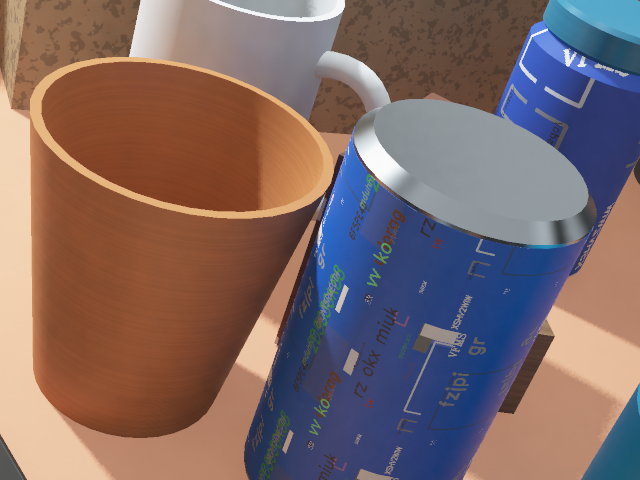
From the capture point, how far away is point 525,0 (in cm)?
52.1

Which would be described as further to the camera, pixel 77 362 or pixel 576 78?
pixel 576 78

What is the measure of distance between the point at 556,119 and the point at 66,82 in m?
0.207

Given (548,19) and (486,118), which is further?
(548,19)

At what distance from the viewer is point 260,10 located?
422mm

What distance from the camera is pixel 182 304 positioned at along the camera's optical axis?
279 mm

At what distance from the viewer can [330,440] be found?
27.8 cm

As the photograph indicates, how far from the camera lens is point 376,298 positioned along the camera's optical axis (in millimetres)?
254

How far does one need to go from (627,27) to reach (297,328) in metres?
0.207

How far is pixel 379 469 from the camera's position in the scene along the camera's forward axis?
278 millimetres

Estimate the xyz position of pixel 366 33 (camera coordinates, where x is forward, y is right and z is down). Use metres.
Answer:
(0.499, 0.023, -0.100)

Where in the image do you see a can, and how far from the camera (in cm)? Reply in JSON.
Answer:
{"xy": [418, 296], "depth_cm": 24.9}

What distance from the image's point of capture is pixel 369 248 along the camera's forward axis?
252 mm

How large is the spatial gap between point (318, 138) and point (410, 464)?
10.0 cm

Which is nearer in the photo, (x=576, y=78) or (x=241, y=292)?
(x=241, y=292)

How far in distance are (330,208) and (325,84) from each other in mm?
249

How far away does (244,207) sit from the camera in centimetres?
33.6

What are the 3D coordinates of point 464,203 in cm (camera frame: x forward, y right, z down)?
(23.9, 3.4, -0.8)
